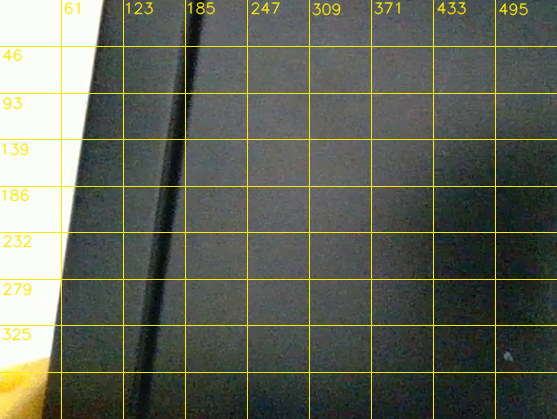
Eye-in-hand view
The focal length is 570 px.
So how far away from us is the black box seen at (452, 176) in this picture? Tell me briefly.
It's 7 centimeters away.

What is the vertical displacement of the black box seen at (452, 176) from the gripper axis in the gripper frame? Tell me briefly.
Estimate: 4 centimeters up.

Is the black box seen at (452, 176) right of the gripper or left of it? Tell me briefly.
Right.

